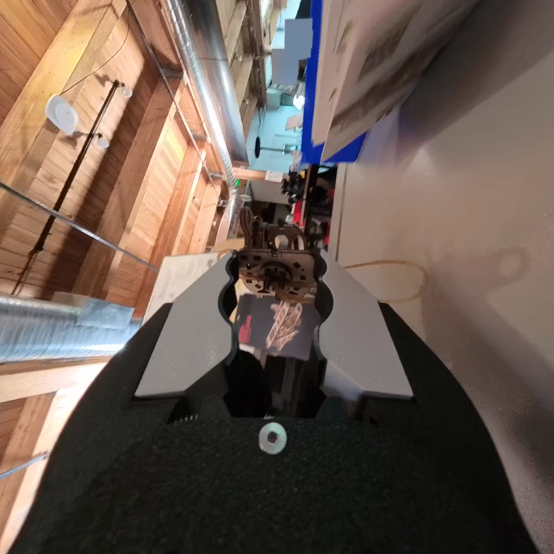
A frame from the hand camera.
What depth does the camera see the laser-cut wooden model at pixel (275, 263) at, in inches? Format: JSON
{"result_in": 5.2}
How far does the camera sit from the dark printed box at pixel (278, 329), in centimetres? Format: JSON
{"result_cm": 37.5}
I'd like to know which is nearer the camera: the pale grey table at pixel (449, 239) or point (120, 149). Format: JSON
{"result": "pale grey table at pixel (449, 239)"}
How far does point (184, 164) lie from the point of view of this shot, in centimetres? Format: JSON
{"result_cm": 491.9}
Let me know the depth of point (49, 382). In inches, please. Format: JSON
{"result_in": 88.3}
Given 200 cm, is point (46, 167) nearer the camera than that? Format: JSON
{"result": false}
